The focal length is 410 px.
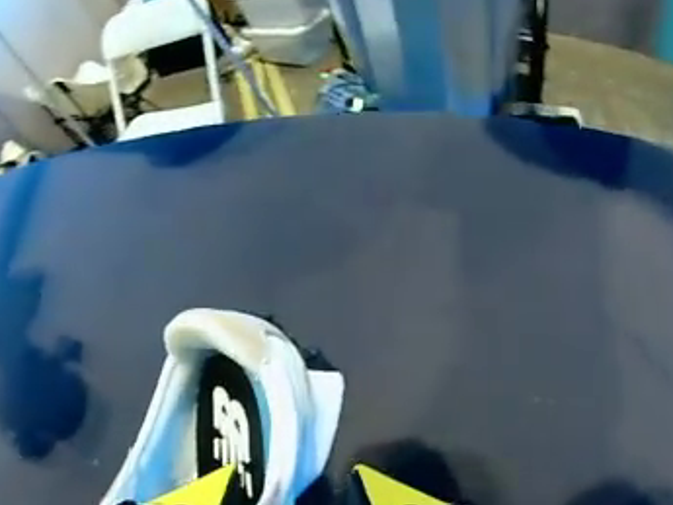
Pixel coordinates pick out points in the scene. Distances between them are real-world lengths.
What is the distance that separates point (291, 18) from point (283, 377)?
194.6 cm

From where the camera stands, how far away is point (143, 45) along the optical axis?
3.549 ft

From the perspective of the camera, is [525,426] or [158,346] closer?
[525,426]

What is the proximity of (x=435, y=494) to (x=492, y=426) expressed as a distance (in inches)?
2.23

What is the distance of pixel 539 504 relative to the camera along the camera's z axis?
0.20 metres

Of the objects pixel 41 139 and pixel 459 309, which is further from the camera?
pixel 41 139

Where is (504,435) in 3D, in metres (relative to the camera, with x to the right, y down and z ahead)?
(0.110, 0.112, 0.229)

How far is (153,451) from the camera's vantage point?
188mm

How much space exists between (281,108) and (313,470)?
1775 millimetres

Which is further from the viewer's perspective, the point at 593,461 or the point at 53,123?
the point at 53,123

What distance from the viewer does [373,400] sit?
0.860ft

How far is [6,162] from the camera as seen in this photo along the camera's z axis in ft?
4.51

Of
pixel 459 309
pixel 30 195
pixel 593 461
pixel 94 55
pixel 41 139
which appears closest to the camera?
pixel 593 461

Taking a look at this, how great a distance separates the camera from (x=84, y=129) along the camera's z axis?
1.72 meters

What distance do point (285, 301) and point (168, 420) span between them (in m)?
0.14

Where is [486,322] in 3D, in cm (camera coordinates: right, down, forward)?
(10.6, 4.7, 27.4)

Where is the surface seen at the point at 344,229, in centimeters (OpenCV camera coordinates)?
(0.7, -2.0, 34.6)

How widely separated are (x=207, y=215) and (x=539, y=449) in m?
0.35

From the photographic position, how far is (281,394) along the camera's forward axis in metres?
0.19

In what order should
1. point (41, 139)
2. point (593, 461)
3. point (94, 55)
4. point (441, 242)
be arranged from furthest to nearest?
1. point (94, 55)
2. point (41, 139)
3. point (441, 242)
4. point (593, 461)

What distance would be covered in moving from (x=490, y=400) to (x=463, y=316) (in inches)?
2.47

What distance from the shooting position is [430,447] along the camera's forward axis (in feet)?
0.78

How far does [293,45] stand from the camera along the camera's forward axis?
1.85m
